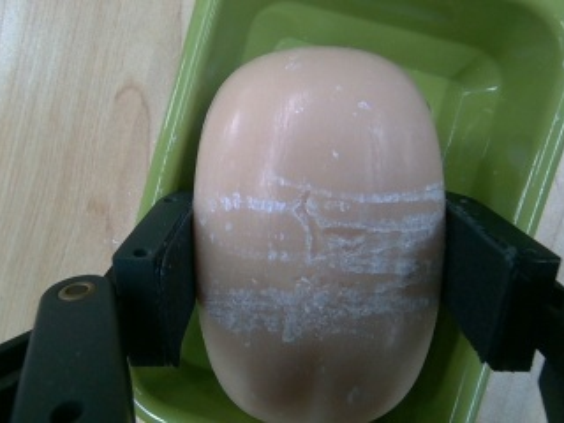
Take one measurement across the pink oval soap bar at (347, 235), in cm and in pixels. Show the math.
Real size ≈ 5.0 cm
Edge pixels: (194, 235), (441, 235)
Apparent size = 441 - 194 = 247 px
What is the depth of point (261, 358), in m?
0.076
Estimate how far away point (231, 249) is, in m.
0.074
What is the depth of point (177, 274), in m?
0.073
